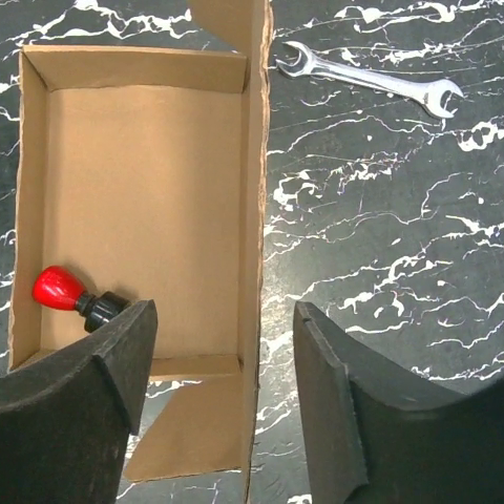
Because of the wrench at pixel <425, 91>, which side of the frame is the safe lane, left or right? -> Left
Cropping away the half of the image without the part of the box at pixel <141, 194>, which half would be kept, left or right? -> Left
